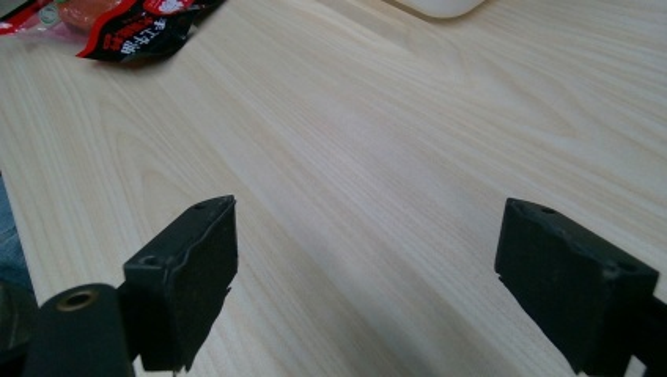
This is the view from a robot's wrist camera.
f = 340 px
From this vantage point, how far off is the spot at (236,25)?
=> 25.6 cm.
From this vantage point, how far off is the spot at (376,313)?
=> 13.2 cm.
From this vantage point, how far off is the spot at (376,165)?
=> 16.9 cm.
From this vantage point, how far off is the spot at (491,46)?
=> 20.2 cm.
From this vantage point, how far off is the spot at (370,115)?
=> 18.7 cm.
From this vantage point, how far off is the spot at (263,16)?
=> 25.8 cm.
